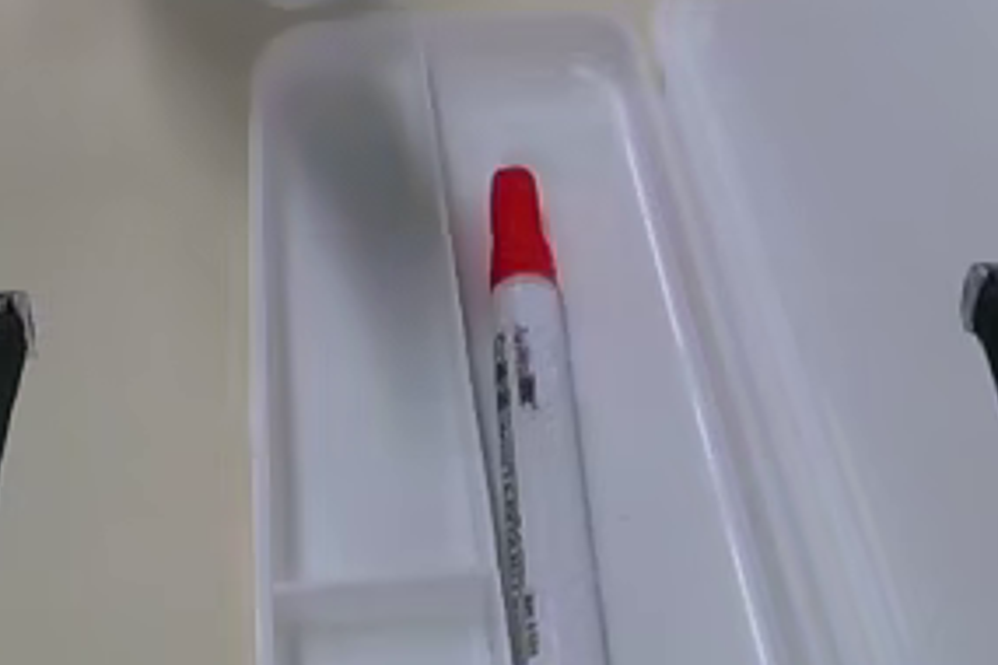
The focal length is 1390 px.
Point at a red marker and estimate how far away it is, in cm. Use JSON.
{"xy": [534, 544], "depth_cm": 22.9}
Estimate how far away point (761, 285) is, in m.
0.261
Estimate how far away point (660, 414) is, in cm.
25.5
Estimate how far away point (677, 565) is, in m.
0.236
